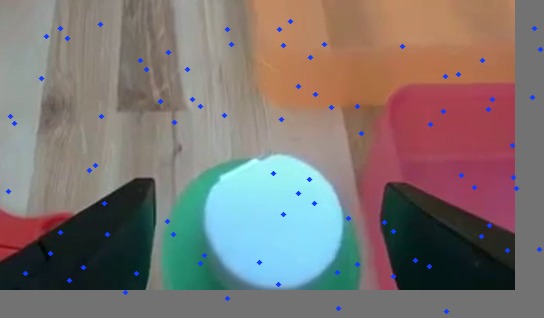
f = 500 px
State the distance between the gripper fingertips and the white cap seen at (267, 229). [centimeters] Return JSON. {"value_cm": 1.4}
